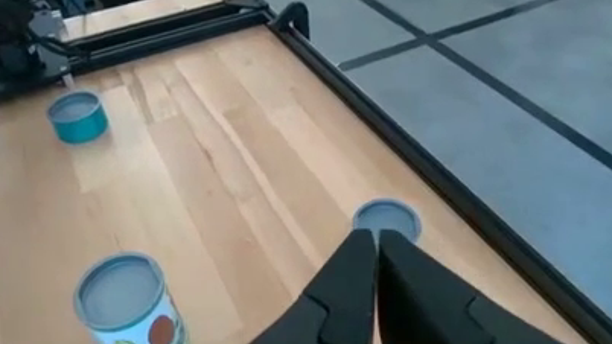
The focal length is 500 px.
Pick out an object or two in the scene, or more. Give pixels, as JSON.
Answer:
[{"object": "can", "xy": [384, 221]}]

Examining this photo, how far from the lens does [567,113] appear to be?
2.024 meters

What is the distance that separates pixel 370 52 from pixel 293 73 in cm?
179.1

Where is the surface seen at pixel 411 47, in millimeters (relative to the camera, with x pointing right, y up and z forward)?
(533, 623, 2433)

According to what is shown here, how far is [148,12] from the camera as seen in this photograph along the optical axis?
84.7cm

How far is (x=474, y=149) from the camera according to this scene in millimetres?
1873

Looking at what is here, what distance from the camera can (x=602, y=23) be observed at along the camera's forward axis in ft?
8.468

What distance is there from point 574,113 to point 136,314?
212.3 cm

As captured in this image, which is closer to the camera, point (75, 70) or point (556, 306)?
point (556, 306)

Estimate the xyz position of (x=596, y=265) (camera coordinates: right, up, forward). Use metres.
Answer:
(0.901, -0.290, 1.476)

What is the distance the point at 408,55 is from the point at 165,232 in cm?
208.8

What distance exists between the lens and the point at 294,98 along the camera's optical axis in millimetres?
665

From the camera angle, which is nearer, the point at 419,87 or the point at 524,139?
the point at 524,139

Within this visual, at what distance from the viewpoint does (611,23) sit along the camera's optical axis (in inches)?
101.51

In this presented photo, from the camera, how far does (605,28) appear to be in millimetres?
2541

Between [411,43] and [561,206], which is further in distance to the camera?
[411,43]

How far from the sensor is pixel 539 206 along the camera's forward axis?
1660 mm

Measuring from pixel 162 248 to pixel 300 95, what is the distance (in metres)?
0.290
